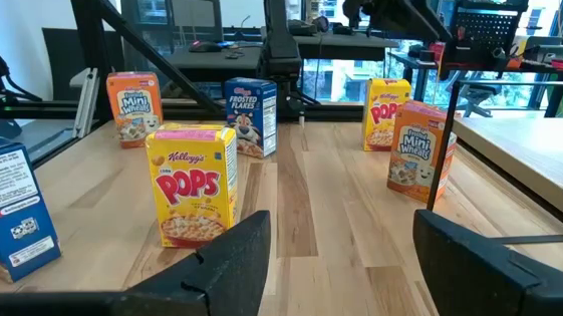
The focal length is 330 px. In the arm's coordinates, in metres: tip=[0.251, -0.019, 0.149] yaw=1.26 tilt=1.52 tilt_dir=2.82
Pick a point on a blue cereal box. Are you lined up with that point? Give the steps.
Blue cereal box: at (22, 237)
Where the gripper would land if it went straight down: below the picture
Error right in the picture ~ -0.265 m
Error up in the picture ~ 0.146 m
Picture right, in the arm's axes = (cos(yaw), sin(yaw)) = (cos(1.26), sin(1.26)) = (0.306, 0.952)
Picture up, in the arm's axes = (-sin(yaw), cos(yaw)) = (-0.952, 0.306)
Move = error right * picture right + error up * picture up = -0.265 * (0.306, 0.952) + 0.146 * (-0.952, 0.306) = (-0.220, -0.208) m
Goal = tip + move = (0.251, -0.019) + (-0.220, -0.208) = (0.031, -0.227) m
Length of the move = sqrt((-0.220)**2 + (-0.208)**2) = 0.303 m
Lined up (within 0.02 m)? 0.303 >= 0.02, so no
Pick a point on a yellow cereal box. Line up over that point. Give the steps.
Yellow cereal box: at (192, 154)
Where the gripper would land if it went straight down: below the picture
Error right in the picture ~ -0.121 m
Error up in the picture ~ 0.186 m
Picture right, in the arm's axes = (cos(yaw), sin(yaw)) = (cos(1.26), sin(1.26)) = (0.306, 0.952)
Picture up, in the arm's axes = (-sin(yaw), cos(yaw)) = (-0.952, 0.306)
Move = error right * picture right + error up * picture up = -0.121 * (0.306, 0.952) + 0.186 * (-0.952, 0.306) = (-0.214, -0.058) m
Goal = tip + move = (0.251, -0.019) + (-0.214, -0.058) = (0.037, -0.077) m
Length of the move = sqrt((-0.214)**2 + (-0.058)**2) = 0.222 m
Lined up before moving (within 0.02 m)? 0.222 >= 0.02, so no
